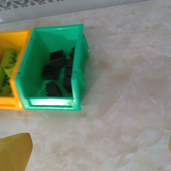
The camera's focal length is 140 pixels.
How far do the fingertips need to slide left or right to match up with the black bricks seen at 55,67 in millimeters? Reply in plain English. 103mm to the left.
How far ahead, along the approach direction, is the black bricks seen at 55,67 from the gripper fingers in millimeters? Reply in plain English. Looks like 246mm.
